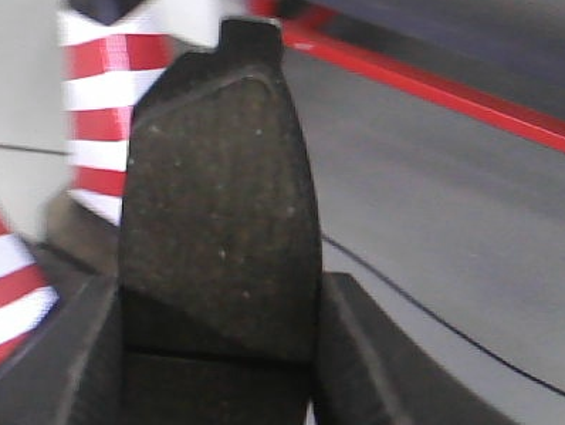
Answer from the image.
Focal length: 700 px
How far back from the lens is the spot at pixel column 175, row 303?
4.6 in

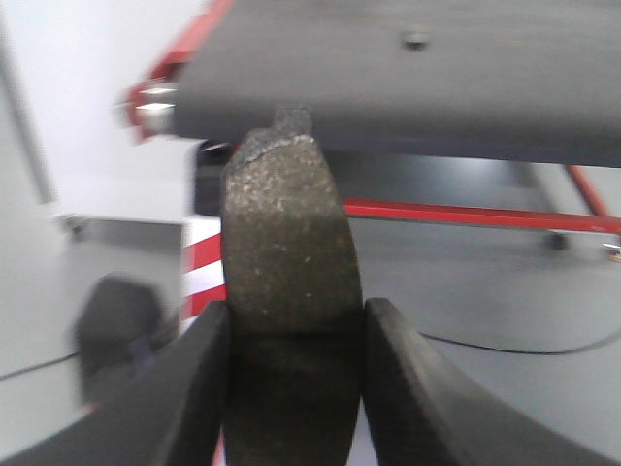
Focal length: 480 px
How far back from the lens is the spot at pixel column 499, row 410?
3.0 in

